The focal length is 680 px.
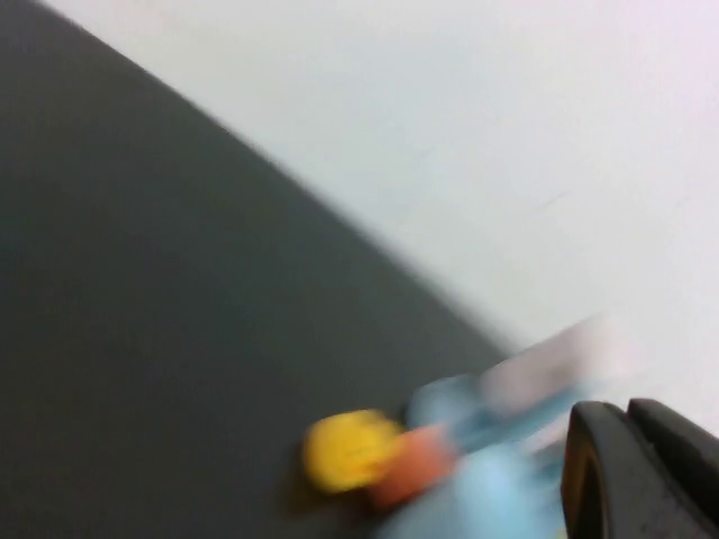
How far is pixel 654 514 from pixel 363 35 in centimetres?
59.1

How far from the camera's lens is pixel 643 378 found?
0.971m

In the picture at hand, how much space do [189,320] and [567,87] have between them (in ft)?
1.473

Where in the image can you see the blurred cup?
(483, 499)

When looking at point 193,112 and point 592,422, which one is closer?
point 592,422

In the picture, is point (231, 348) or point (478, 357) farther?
point (478, 357)

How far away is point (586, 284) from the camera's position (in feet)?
2.771

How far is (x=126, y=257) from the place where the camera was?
418 mm

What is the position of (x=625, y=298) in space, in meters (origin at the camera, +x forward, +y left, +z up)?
(0.869, -0.332, -0.028)

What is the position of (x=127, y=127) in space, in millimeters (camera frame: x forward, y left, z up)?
(524, 179, 113)

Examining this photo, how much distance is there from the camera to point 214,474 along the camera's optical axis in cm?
35.3

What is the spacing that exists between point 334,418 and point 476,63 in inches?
14.74

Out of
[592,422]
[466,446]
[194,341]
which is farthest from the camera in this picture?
[466,446]

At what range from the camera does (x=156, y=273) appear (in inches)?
16.83

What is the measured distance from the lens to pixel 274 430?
0.407 meters

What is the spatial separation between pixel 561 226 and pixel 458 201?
13.0 cm

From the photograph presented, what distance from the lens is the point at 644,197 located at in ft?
2.516

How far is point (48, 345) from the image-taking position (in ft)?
1.101
